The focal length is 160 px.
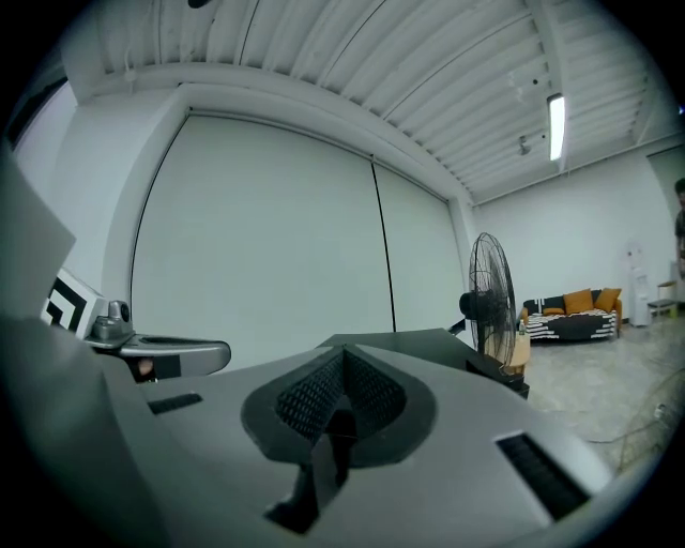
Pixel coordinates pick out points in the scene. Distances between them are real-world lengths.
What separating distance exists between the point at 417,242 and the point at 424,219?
1.401 ft

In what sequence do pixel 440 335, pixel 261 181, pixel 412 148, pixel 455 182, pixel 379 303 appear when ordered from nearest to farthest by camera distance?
pixel 440 335
pixel 261 181
pixel 379 303
pixel 412 148
pixel 455 182

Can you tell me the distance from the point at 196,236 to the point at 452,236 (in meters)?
3.056

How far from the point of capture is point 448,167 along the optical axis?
2068 mm

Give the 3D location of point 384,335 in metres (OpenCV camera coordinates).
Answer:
(0.131, 0.224, 0.504)

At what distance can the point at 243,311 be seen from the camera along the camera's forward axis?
0.765m

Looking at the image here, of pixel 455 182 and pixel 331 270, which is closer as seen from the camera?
pixel 331 270

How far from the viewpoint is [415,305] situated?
4.893ft

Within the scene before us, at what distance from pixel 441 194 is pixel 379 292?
86.36 inches

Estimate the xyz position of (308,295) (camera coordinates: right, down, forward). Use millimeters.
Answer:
(-222, 172, 970)

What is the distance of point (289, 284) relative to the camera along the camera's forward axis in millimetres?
922

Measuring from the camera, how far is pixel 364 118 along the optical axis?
1257mm

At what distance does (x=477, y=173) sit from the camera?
2102mm

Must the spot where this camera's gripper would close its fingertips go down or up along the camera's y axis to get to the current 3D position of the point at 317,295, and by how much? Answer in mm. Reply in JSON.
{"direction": "down", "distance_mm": 123}

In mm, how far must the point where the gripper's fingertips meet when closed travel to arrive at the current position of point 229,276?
895

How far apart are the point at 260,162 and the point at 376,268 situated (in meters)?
1.183

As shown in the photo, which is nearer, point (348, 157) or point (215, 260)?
point (215, 260)

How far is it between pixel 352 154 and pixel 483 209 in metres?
3.037

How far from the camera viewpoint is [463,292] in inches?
88.13

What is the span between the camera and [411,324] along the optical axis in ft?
4.624

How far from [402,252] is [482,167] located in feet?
7.548

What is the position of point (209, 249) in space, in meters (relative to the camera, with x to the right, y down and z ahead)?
(-0.735, -0.097, 0.724)

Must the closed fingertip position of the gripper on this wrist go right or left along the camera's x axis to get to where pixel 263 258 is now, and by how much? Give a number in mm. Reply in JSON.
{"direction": "left", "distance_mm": 459}

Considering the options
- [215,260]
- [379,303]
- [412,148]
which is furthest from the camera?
[412,148]

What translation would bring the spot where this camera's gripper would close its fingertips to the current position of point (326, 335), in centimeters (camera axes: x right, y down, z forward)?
(-10.7, 37.6, 87.0)

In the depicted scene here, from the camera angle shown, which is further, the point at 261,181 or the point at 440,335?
the point at 261,181

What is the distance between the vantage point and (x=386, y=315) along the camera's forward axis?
127.0 centimetres
